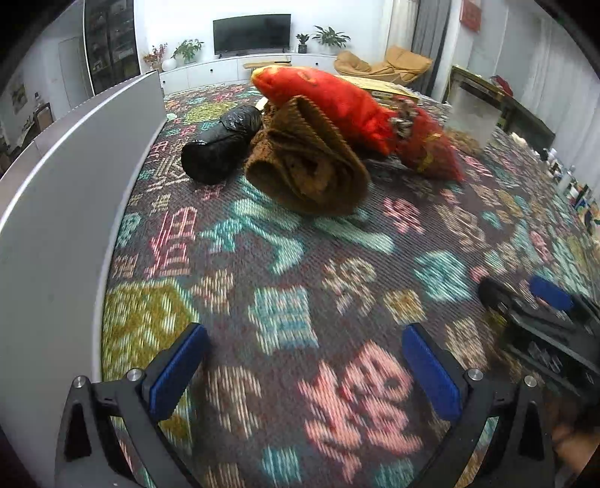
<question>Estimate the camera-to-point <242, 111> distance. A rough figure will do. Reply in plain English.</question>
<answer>I'd estimate 0.19 meters.</answer>
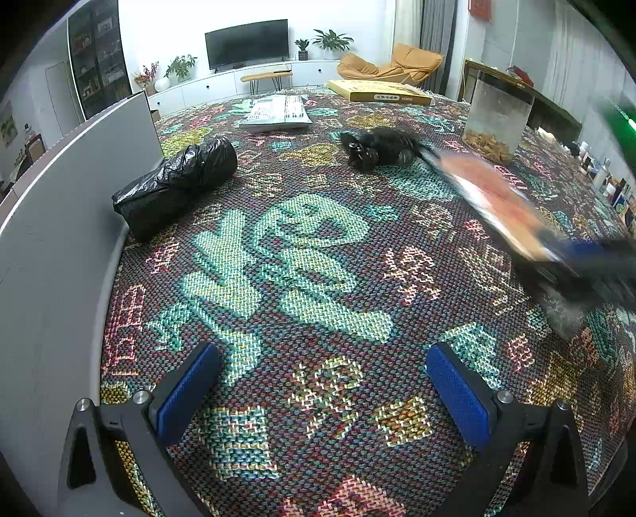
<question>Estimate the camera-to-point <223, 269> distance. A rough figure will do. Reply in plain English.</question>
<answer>I'd estimate 0.13 meters.</answer>
